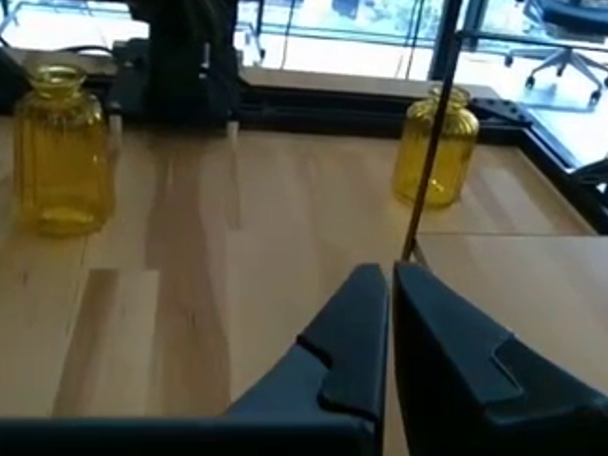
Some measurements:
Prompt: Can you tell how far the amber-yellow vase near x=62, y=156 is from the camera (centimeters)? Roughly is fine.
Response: 40 centimeters.

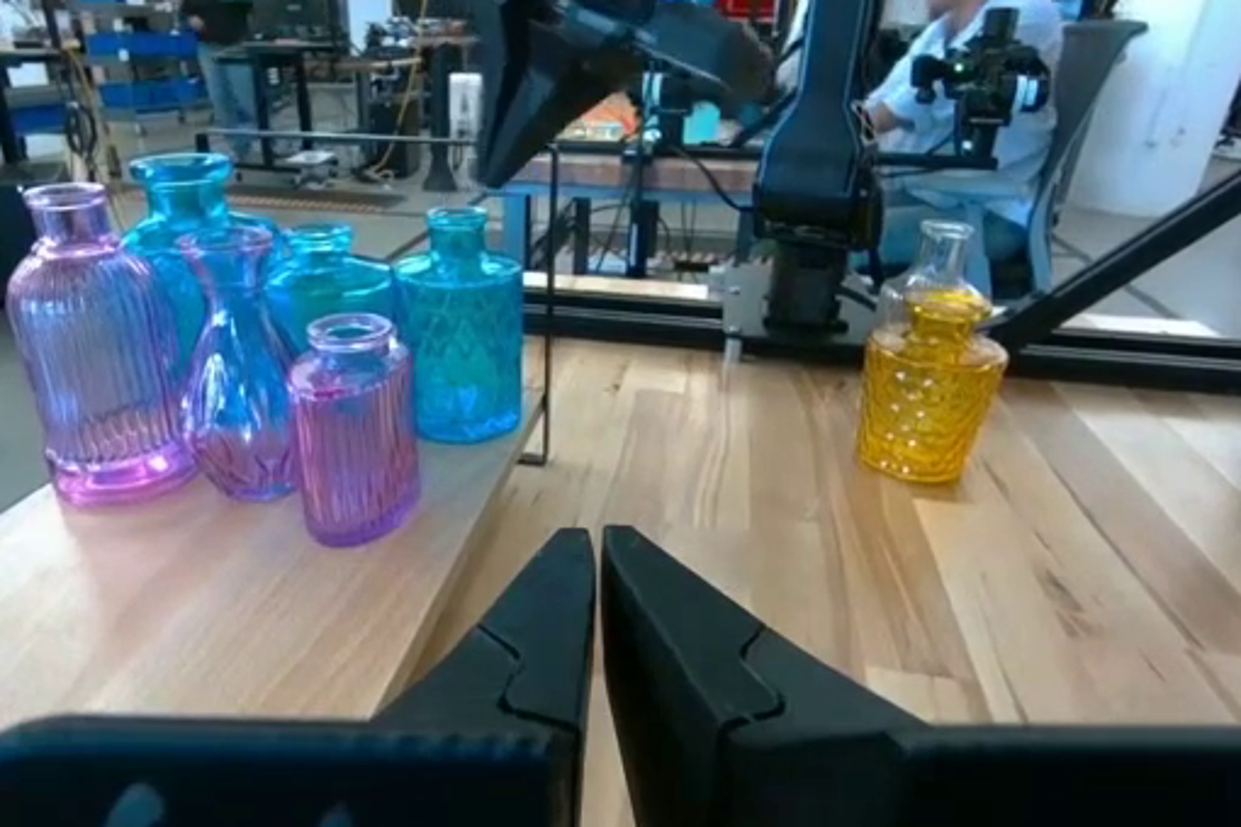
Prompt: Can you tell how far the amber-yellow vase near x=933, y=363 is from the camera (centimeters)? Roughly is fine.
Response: 43 centimeters.

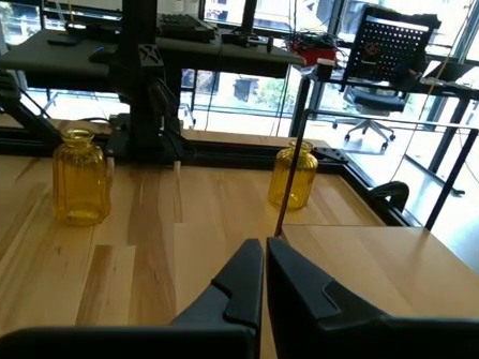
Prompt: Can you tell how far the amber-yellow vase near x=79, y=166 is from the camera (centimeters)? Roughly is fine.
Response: 39 centimeters.

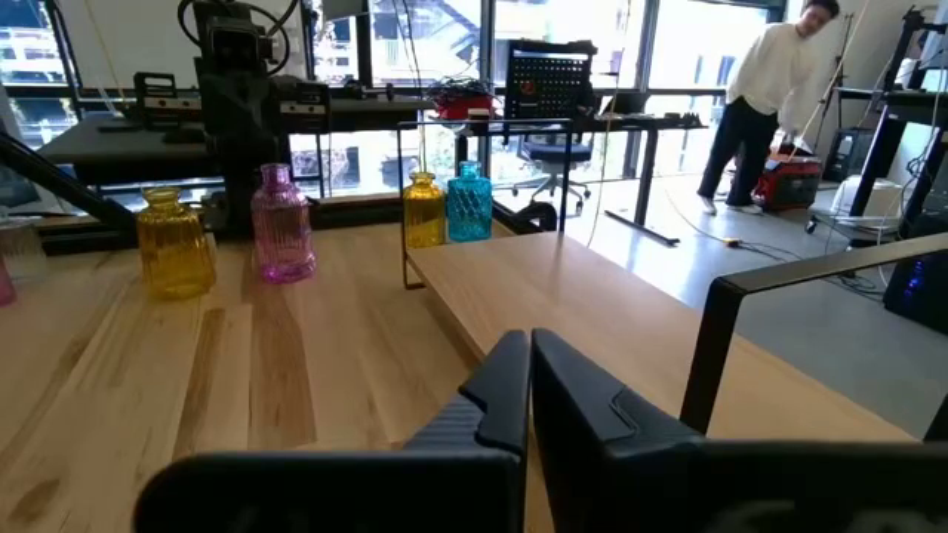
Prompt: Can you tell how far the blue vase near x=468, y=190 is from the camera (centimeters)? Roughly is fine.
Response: 68 centimeters.

